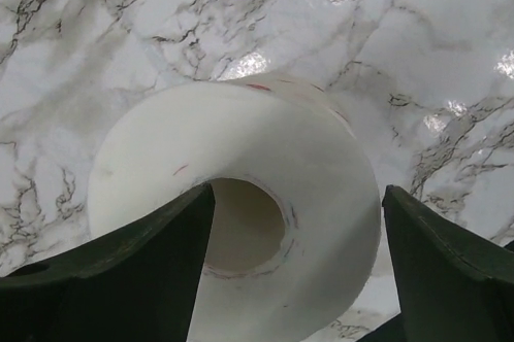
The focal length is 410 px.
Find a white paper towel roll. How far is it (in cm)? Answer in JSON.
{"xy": [296, 229], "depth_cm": 14.8}
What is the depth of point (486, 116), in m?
0.26
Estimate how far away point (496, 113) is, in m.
0.26
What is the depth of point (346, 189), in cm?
14.5
